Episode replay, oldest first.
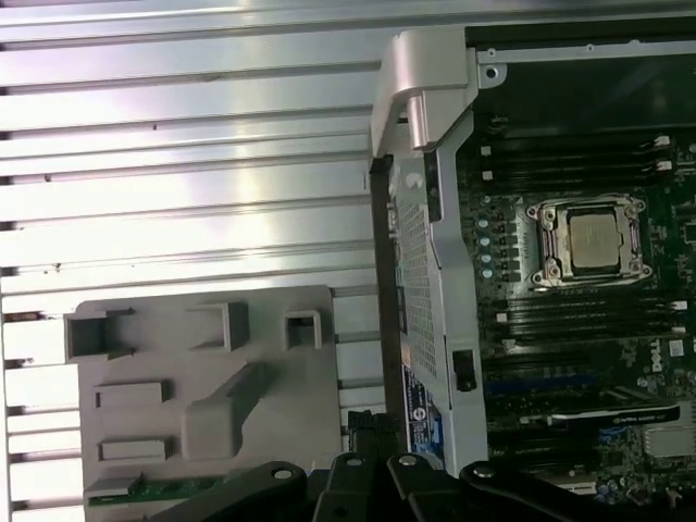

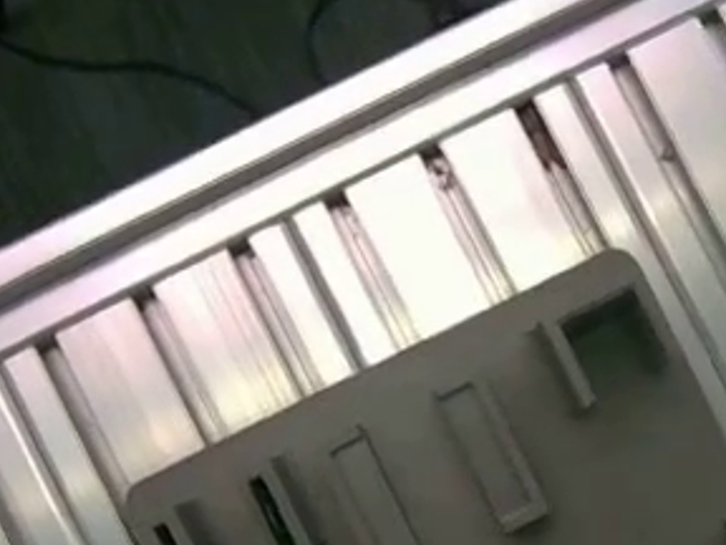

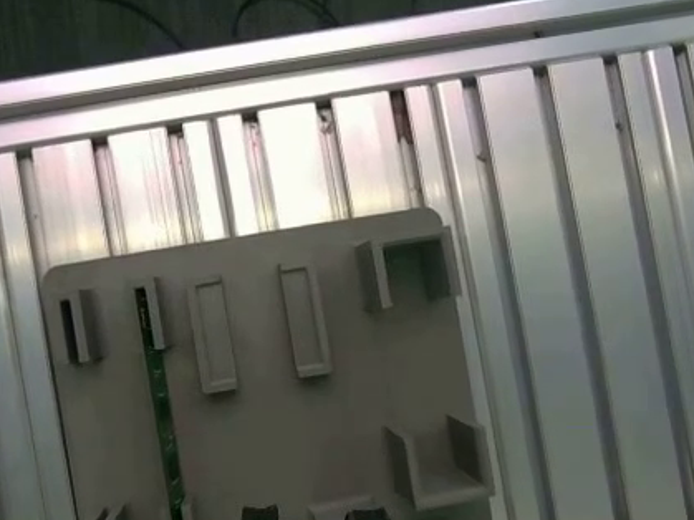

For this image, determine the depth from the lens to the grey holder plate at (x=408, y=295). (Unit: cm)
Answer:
34.3
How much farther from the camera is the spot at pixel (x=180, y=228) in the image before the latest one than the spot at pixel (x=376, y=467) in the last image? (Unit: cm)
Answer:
5.5
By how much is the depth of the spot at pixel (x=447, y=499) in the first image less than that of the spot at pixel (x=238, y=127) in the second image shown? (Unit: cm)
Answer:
115.8
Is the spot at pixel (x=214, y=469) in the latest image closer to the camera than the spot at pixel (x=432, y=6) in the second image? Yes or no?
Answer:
Yes.
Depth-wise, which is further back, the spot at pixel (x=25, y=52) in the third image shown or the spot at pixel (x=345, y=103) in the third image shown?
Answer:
spot at pixel (x=25, y=52) in the third image shown
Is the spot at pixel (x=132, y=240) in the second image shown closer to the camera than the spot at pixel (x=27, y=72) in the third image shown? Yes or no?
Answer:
Yes.
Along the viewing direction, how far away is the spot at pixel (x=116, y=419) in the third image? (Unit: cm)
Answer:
31.6
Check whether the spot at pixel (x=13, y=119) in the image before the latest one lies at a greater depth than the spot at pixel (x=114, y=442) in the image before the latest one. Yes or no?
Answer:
Yes.
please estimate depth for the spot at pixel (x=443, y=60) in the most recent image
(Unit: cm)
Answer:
36.2
